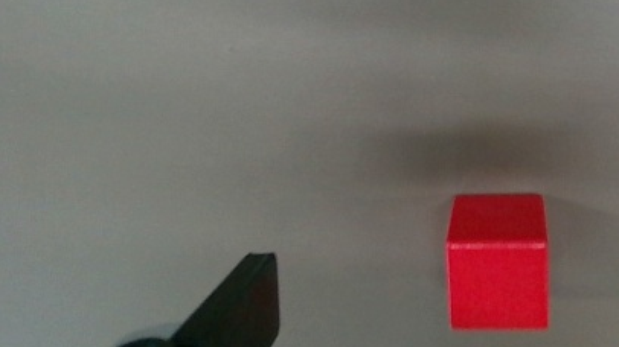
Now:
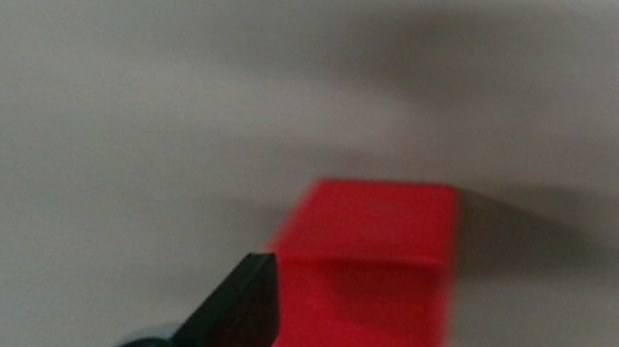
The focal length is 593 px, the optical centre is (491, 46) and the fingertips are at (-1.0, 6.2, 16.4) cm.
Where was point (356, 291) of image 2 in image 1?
[492, 264]
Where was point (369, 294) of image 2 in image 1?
[500, 266]
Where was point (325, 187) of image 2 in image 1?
[460, 200]
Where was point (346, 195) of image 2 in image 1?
[475, 204]
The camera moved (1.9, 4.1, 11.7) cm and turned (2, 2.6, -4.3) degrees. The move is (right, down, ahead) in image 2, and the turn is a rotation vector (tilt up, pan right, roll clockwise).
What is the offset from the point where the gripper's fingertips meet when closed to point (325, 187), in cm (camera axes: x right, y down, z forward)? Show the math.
In image 1: (460, 200)
Lens distortion: small
Without the rotation = (460, 200) rotated by (-2, -2.6, 4.3) degrees = (420, 219)
Shift in x = 420 - 325 = 95 px
Pixels from centre = 420 - 491 = -71 px
Depth = (focal length * move right - pixels from centre * move ahead) / shift = (593 * 1.9 - (-71) * 11.7) / 95 = (1126.7 - (-830.7)) / 95 = 1957.4 / 95 = 20.6 cm
Right of the camera = (x - centre x) * depth / focal length = (325 - 491) * 20.6 / 593 = -5.8 cm
Down from the camera = (y - centre y) * depth / focal length = (187 - 46) * 20.6 / 593 = 4.9 cm
From the fingertips = (right, down, depth) - fingertips = (-5.8, 4.9, 20.6) - (-1.0, 6.2, 16.4) = (-4.8, -1.3, 4.2) cm
Between the fingers? no
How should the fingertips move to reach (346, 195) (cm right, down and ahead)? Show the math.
In image 1: (475, 204)
Lens distortion: small
Without the rotation = (475, 204) rotated by (-2, -2.6, 4.3) degrees = (435, 224)
Shift in x = 435 - 346 = 89 px
Pixels from centre = 435 - 491 = -56 px
Depth = (focal length * move right - pixels from centre * move ahead) / shift = (593 * 1.9 - (-56) * 11.7) / 89 = (1126.7 - (-655.2)) / 89 = 1781.9 / 89 = 20.0 cm
Right of the camera = (x - centre x) * depth / focal length = (346 - 491) * 20.0 / 593 = -4.9 cm
Down from the camera = (y - centre y) * depth / focal length = (195 - 46) * 20.0 / 593 = 5.0 cm
From the fingertips = (right, down, depth) - fingertips = (-4.9, 5.0, 20.0) - (-1.0, 6.2, 16.4) = (-3.9, -1.2, 3.6) cm
Between the fingers? no
